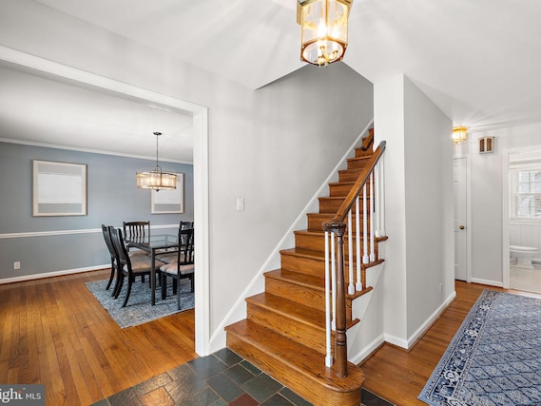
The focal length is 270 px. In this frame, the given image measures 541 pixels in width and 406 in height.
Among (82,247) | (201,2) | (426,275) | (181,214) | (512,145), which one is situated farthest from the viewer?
(181,214)

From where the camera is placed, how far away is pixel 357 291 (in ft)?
6.69

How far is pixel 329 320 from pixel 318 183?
194 centimetres

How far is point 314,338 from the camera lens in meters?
1.98

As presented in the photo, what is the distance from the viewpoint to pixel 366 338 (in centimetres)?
217

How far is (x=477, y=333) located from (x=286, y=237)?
2.06m

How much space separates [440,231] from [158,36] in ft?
10.8

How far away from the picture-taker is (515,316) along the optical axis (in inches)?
111

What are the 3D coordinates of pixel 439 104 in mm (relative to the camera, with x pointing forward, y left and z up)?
(2933, -1899, 1107)

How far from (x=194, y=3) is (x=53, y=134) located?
412 centimetres

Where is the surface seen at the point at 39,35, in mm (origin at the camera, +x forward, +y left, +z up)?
(1587, 1297, 942)

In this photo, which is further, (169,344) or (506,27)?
(169,344)

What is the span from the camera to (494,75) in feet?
7.56

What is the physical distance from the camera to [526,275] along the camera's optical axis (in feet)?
14.6

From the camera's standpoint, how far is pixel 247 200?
8.48ft

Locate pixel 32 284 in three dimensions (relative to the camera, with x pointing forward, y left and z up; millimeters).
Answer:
(4591, 3855, -1331)

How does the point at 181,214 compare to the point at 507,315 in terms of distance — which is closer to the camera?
the point at 507,315

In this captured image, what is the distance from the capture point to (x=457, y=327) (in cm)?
264

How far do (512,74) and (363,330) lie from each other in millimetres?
2568

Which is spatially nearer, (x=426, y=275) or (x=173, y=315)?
(x=426, y=275)

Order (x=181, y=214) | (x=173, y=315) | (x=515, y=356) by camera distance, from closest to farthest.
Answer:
(x=515, y=356) → (x=173, y=315) → (x=181, y=214)

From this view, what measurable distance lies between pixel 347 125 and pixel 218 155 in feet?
7.51

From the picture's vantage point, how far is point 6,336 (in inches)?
108
